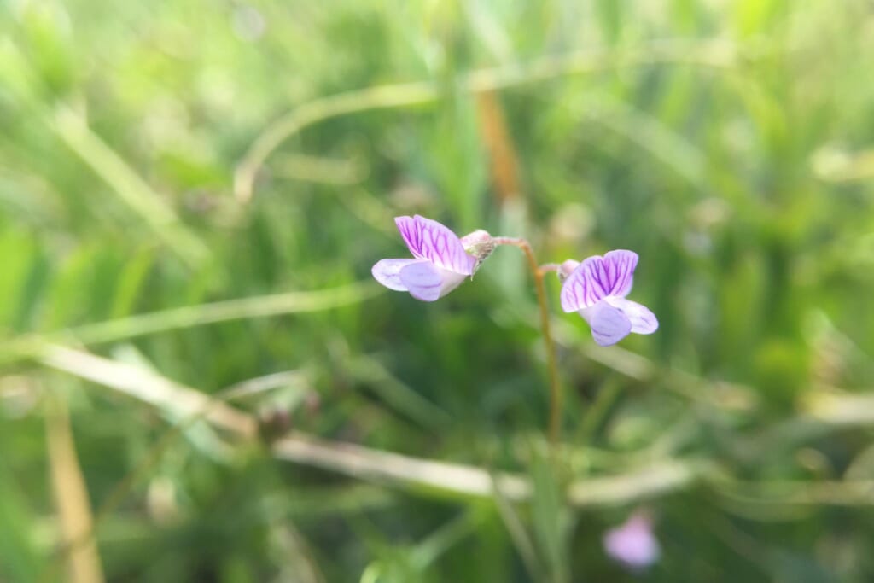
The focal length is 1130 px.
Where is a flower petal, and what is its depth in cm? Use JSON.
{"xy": [435, 244], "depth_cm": 10.6}
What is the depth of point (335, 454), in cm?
17.0
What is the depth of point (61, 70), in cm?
19.7
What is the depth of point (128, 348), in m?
0.176
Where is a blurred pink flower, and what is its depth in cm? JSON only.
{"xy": [632, 543], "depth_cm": 16.4}
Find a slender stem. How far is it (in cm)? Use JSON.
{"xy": [544, 329], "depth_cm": 11.8}
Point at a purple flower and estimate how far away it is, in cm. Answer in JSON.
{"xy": [432, 259], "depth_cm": 10.9}
